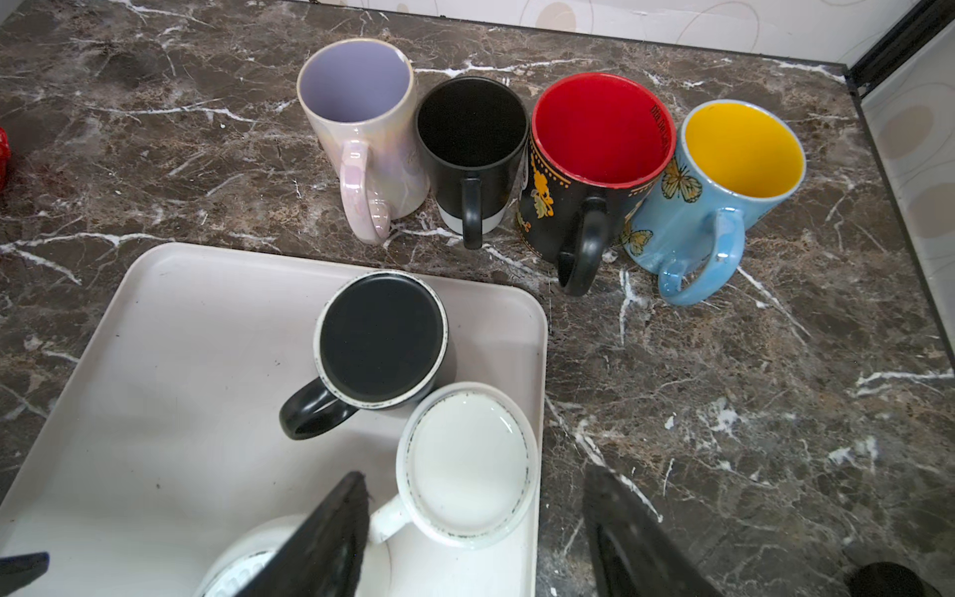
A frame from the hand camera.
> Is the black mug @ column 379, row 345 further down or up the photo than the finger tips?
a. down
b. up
b
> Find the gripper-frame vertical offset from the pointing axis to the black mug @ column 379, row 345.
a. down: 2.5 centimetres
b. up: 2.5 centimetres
a
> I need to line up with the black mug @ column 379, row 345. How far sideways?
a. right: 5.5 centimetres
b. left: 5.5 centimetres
b
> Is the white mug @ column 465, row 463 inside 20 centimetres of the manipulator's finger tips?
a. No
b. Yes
b
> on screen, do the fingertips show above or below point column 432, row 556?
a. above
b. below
a
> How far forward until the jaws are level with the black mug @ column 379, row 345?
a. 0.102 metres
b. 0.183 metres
a
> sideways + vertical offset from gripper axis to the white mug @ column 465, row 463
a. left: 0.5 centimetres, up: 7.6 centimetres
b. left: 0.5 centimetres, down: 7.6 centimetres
b
